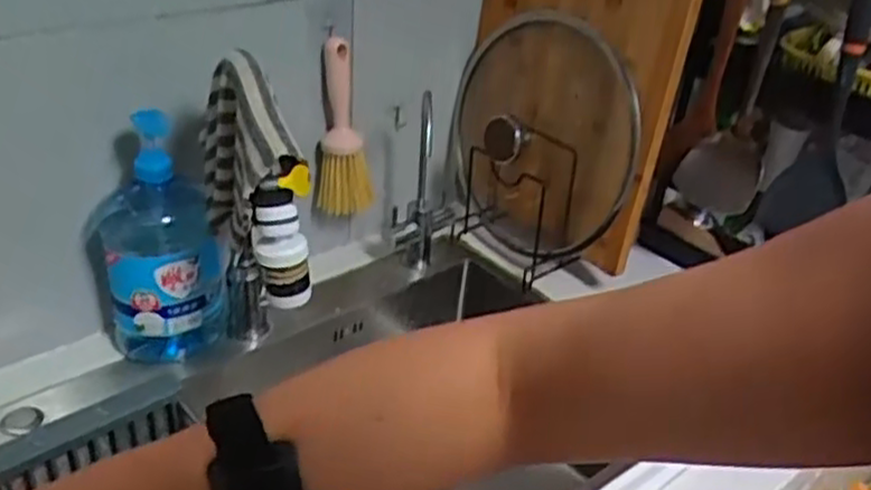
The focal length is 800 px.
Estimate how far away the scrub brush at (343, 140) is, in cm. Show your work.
Edges: (343, 37), (343, 216)
Physical size across the view ≈ 21.9 cm
Apparent size = 216 − 37 = 179 px
Distance = focal length × physical size / apparent size = 800 × 21.9 / 179 = 97.9 cm
